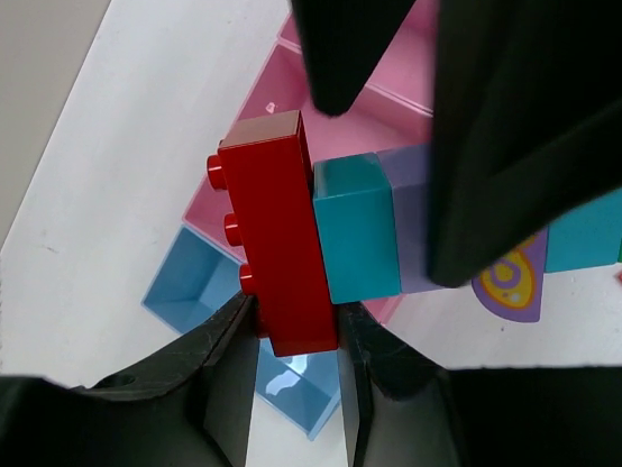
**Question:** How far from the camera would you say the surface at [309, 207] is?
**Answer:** Approx. 108 mm.

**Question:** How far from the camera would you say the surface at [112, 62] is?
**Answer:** Approx. 456 mm.

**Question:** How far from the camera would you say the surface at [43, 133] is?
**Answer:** Approx. 469 mm.

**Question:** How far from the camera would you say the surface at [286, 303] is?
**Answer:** Approx. 119 mm.

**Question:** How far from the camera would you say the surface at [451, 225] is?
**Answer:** Approx. 80 mm.

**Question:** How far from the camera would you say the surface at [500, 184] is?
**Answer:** Approx. 70 mm.

